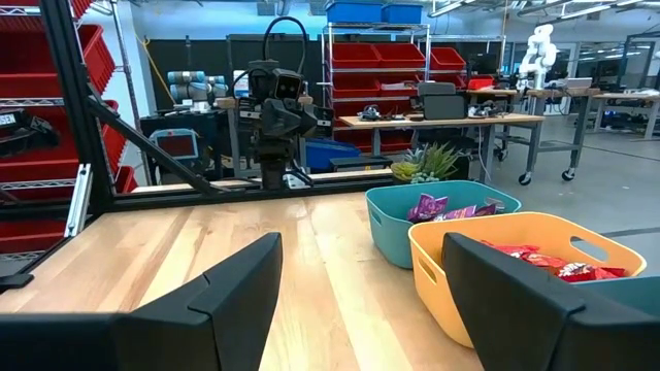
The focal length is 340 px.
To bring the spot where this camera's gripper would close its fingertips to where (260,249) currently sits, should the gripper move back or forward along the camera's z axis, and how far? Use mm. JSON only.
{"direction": "back", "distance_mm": 19}

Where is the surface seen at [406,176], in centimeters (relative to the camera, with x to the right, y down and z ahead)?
(15.5, -2.2, 68.5)

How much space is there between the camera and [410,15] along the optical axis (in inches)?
132.75

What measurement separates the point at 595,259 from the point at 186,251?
21.43 inches

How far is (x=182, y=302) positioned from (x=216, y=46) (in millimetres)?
4699

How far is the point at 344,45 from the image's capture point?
346.2 centimetres

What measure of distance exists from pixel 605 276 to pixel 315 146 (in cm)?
276.9

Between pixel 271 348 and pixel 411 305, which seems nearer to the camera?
pixel 271 348

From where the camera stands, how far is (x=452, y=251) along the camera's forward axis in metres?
0.098

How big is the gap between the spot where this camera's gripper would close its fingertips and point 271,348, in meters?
0.269

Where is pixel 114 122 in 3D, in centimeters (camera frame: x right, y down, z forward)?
(-42.2, -12.8, 64.8)

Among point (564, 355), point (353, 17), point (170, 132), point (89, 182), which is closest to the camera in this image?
point (564, 355)

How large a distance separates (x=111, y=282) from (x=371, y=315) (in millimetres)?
346

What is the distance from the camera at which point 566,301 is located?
6.4 cm

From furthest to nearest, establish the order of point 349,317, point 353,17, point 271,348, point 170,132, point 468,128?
point 468,128, point 353,17, point 170,132, point 349,317, point 271,348

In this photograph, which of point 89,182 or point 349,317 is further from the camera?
point 89,182

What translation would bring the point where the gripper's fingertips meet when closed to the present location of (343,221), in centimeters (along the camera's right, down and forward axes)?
(1.4, 4.5, 52.6)

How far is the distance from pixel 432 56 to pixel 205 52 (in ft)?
9.003

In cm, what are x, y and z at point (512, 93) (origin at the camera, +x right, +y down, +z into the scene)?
(186.2, -97.2, 342.7)

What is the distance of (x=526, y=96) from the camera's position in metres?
3.526

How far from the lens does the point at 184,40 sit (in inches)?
162.29

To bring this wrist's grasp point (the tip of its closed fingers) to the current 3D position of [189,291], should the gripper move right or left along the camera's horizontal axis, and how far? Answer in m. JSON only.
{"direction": "left", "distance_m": 0.039}

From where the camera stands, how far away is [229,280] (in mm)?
71

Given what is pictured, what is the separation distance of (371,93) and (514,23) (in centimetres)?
291.1

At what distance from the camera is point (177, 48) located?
4.142m

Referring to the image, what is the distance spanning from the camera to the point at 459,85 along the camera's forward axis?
373.3cm

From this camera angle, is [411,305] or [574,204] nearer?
[411,305]
